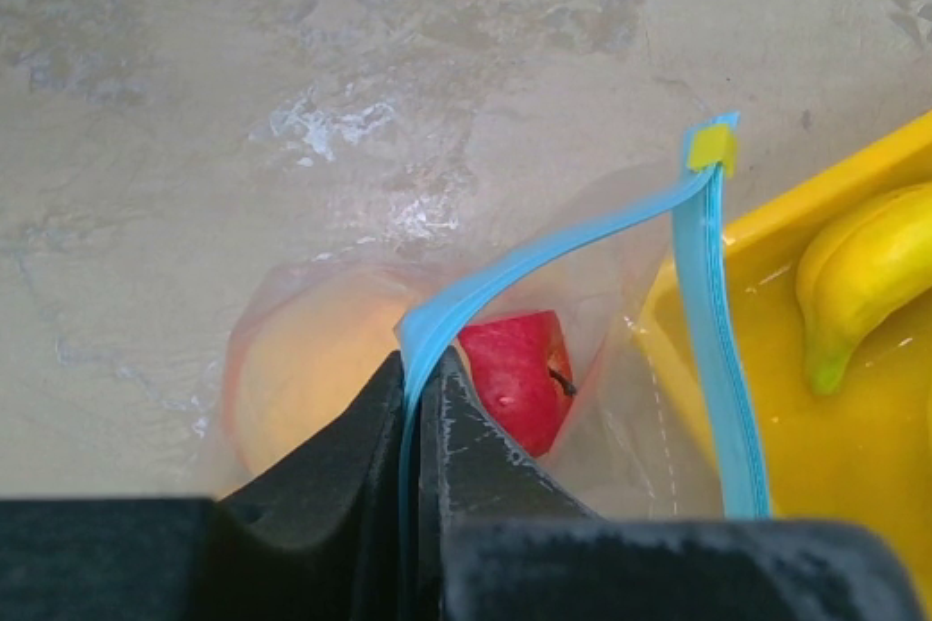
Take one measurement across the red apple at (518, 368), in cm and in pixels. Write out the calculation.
Physical span: about 5.3 cm
Endpoints: (505, 316), (540, 455)
Span in pixels = sqrt((540 - 505)^2 + (455 - 316)^2) = 143 px
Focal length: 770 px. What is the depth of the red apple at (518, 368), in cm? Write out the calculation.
Depth = focal length * physical span / span in pixels = 770 * 5.3 / 143 = 28.5 cm
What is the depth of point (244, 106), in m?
0.418
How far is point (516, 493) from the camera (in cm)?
8.0
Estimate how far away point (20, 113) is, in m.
0.429
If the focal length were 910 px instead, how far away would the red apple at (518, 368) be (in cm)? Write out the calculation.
Depth = focal length * physical span / span in pixels = 910 * 5.3 / 143 = 33.7 cm
